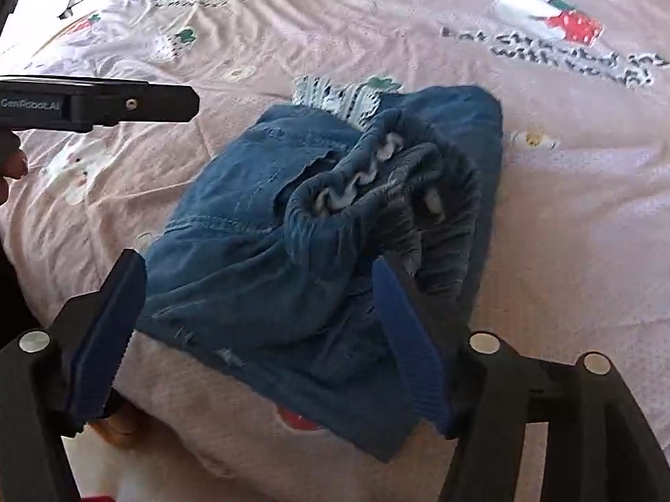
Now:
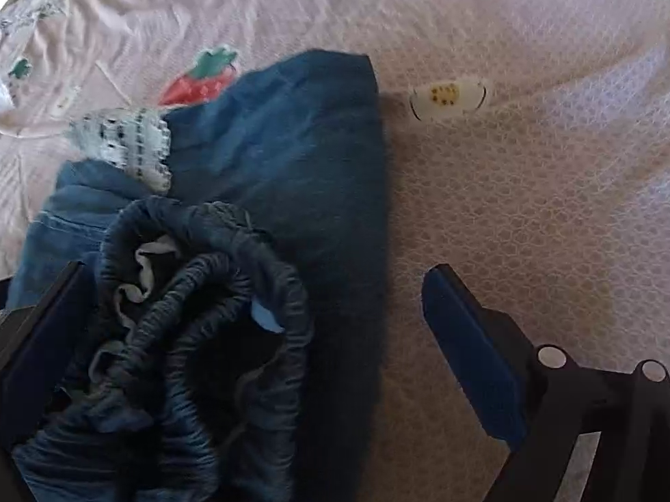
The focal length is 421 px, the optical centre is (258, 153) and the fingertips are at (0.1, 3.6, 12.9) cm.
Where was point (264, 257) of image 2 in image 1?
[463, 154]
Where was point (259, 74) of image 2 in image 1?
[444, 88]
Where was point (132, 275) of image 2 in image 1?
[380, 145]
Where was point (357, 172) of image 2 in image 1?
[490, 152]
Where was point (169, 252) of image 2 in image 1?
[398, 143]
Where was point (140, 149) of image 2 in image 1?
[351, 108]
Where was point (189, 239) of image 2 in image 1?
[417, 137]
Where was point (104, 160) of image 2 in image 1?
[322, 107]
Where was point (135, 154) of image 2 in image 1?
[346, 110]
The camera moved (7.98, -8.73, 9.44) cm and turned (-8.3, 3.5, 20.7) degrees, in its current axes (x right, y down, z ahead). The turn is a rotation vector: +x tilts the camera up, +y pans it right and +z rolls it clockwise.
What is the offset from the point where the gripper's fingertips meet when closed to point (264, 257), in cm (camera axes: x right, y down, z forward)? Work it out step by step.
Same point in image 1: (463, 154)
Lens distortion: significant, but it mostly cancels in the depth
Without the rotation = (463, 154) rotated by (8.3, -3.5, -20.7) degrees = (413, 27)
Shift in y = 27 - 257 = -230 px
Pixels from centre = 27 - 153 = -126 px
Depth = (focal length * move down - pixels from centre * move ahead) / shift = (421 * (-8.73) - (-126) * 9.44) / (-230) = (-3675.33 - (-1189.44)) / (-230) = -2485.89 / (-230) = 10.8 cm
Right of the camera = (x - centre x) * depth / focal length = (264 - 258) * 10.8 / 421 = 0.2 cm
Down from the camera = (y - centre y) * depth / focal length = (257 - 153) * 10.8 / 421 = 2.7 cm
Offset = (right, down, depth) - fingertips = (0.2, 2.7, 10.8) - (0.1, 3.6, 12.9) = (0.1, -0.9, -2.1) cm
Between the fingers? maybe
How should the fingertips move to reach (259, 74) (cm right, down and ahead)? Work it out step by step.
Same point in image 1: (444, 88)
Lens distortion: too large to triangulate
Depth by eye: about 16.0 cm
Right of the camera = (x - centre x) * depth / focal length = (259 - 258) * 16.0 / 421 = 0.0 cm
Down from the camera = (y - centre y) * depth / focal length = (74 - 153) * 16.0 / 421 = -3.0 cm
Offset = (right, down, depth) - fingertips = (0.0, -3.0, 16.0) - (0.1, 3.6, 12.9) = (-0.1, -6.6, 3.1) cm
Between the fingers? no
